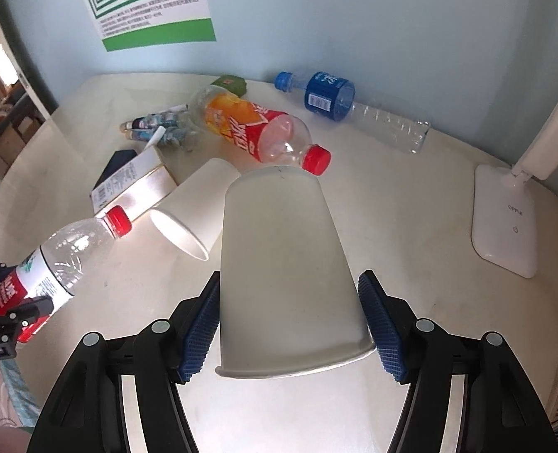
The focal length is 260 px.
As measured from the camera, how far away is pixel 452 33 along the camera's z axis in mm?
197

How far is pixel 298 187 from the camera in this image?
0.123 meters

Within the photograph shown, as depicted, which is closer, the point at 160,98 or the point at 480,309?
the point at 480,309

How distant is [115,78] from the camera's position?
0.571 m

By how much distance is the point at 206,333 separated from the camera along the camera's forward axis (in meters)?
0.089

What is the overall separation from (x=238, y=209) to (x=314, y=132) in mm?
262

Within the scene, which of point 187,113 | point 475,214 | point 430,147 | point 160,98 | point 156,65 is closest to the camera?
point 475,214

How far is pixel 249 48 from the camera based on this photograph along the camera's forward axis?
0.380 m

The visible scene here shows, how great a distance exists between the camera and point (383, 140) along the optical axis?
32.4 cm

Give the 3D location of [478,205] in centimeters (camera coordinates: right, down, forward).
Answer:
(25.6, -2.4, 25.5)

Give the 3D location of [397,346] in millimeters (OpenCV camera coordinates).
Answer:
(36, 38, 67)

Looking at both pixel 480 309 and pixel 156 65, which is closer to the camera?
pixel 480 309

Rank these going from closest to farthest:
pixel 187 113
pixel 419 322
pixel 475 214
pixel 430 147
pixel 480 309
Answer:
pixel 419 322 < pixel 480 309 < pixel 475 214 < pixel 430 147 < pixel 187 113

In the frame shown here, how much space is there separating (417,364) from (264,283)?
0.061 m

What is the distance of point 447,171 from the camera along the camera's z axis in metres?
0.290

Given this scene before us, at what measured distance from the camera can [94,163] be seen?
38.2cm

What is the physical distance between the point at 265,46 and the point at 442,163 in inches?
13.64

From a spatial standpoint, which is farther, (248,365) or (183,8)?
(183,8)

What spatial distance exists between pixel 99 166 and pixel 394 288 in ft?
1.631

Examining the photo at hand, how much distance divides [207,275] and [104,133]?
415 mm

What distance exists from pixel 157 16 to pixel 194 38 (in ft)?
0.404

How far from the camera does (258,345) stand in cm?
8.1

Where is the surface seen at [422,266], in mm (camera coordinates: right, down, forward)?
(152, 45, 239)
